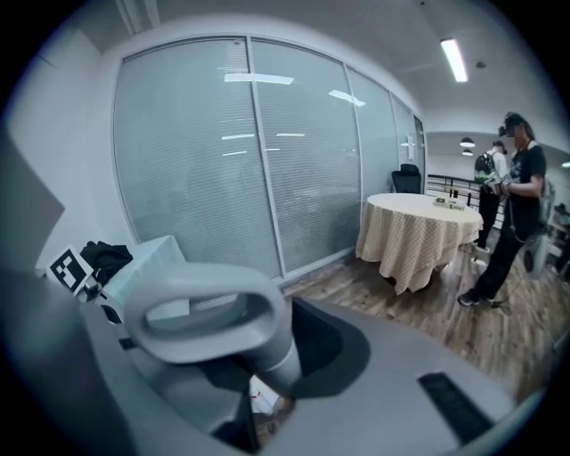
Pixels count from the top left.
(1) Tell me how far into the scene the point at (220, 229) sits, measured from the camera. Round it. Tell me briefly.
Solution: Maybe 94 centimetres.
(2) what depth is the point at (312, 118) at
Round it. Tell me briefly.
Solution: 96 centimetres, roughly.
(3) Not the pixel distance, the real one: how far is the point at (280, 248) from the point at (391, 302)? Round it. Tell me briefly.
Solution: Looks like 106 centimetres.
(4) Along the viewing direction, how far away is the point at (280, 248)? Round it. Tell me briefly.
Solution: Estimated at 120 centimetres.
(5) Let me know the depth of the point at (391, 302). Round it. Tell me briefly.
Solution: Roughly 86 centimetres.
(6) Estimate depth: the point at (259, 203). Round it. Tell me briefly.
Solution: That's 101 centimetres.
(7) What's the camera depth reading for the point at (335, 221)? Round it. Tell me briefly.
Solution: Maybe 138 centimetres.
